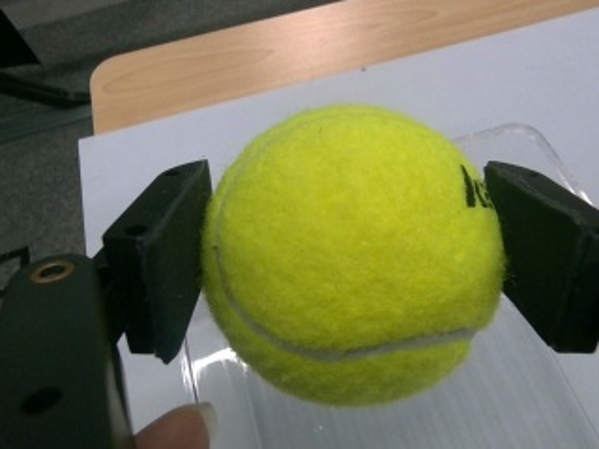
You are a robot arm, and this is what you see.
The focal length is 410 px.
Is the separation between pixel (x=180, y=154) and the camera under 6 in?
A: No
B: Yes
A
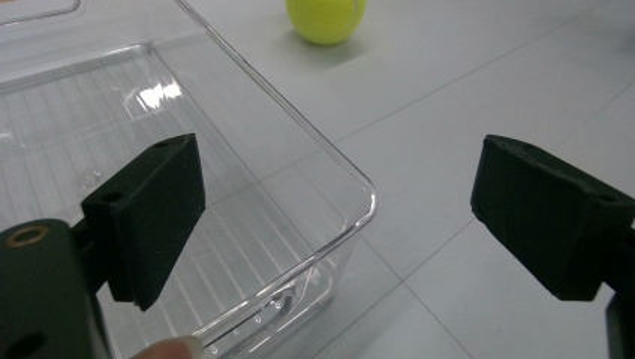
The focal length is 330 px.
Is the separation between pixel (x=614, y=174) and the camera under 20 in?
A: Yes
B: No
A
